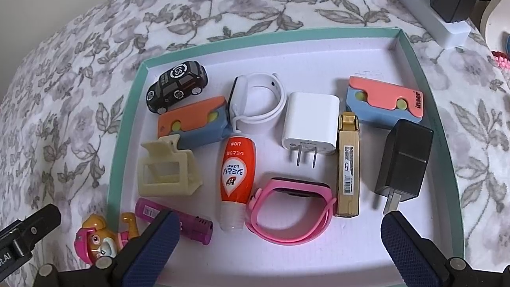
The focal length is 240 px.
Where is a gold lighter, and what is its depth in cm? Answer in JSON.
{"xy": [348, 164], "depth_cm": 17.4}
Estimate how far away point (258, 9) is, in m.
0.289
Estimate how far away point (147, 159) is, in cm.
18.6
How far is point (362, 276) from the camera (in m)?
0.159
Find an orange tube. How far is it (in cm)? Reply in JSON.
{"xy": [237, 178], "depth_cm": 18.3}
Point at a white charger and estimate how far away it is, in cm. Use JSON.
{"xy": [310, 123], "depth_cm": 18.4}
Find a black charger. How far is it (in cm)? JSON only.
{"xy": [404, 164], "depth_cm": 15.1}
